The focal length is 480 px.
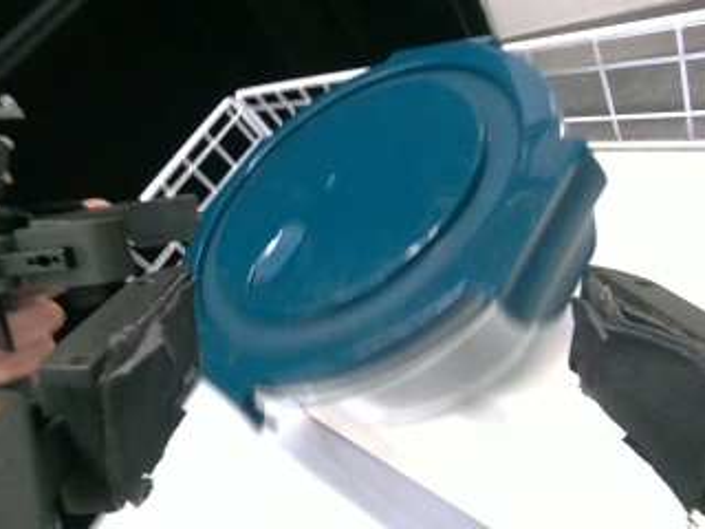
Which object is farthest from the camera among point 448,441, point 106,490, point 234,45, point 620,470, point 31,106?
point 234,45

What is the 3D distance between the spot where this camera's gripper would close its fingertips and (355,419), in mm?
328

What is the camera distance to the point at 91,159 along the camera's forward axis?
104.2 centimetres

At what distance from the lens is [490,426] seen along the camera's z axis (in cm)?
34.9

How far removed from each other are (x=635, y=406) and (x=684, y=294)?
31.6 centimetres

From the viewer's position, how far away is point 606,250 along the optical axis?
385 mm

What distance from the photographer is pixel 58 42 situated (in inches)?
37.17

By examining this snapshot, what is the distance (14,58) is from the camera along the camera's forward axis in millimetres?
890

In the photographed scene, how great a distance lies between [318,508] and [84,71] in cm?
100.6

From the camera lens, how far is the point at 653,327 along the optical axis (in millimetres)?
72

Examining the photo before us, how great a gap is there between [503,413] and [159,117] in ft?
3.484

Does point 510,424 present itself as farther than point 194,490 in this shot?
No

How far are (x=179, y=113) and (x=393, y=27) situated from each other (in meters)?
0.675

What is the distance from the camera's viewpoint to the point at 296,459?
44.3 cm

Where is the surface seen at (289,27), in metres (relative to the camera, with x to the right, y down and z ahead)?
(-0.171, -0.644, 1.294)

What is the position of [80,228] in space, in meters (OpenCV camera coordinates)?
(-0.096, -0.013, 0.166)

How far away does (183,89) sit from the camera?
1147mm

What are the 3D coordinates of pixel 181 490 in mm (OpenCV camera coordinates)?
(-178, 236, 495)

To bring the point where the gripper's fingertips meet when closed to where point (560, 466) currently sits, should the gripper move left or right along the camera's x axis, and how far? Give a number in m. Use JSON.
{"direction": "right", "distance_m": 0.128}

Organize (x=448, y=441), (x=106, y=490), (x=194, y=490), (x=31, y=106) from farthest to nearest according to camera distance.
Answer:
(x=31, y=106), (x=194, y=490), (x=448, y=441), (x=106, y=490)

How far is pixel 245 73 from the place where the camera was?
4.094 ft

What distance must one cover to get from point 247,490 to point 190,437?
121mm

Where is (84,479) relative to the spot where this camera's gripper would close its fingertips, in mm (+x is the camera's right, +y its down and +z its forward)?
(-45, 25, -44)

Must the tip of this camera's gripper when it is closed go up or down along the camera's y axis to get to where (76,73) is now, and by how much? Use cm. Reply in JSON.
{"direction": "up", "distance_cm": 40.4}

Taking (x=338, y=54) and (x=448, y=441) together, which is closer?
(x=448, y=441)

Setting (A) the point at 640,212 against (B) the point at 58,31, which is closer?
(A) the point at 640,212

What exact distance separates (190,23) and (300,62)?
328 millimetres
